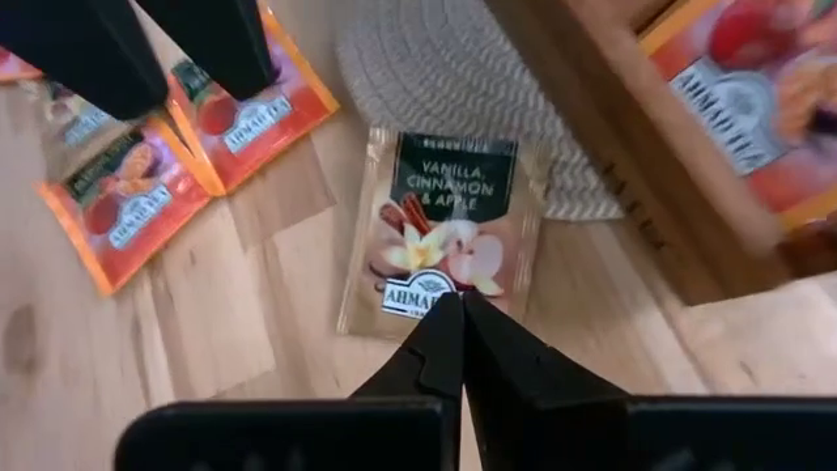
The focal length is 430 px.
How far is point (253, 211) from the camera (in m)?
0.177
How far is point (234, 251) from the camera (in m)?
0.174
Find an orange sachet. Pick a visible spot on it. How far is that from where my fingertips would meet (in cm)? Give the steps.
Where the fingertips would meet: pixel (467, 307), depth ≈ 10.9 cm
Orange sachet: pixel (126, 200), depth ≈ 18.4 cm
Ahead = object depth - fingertip depth = 18.4 - 10.9 = 7.5 cm
Right of the fingertips ≈ -14.2 cm
Down from the fingertips ≈ -3.4 cm
Straight-line distance = sqrt(ahead^2 + right^2 + down^2) = sqrt(7.5^2 + (-14.2)^2 + (-3.4)^2) = 16.4 cm
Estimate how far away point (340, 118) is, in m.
0.180
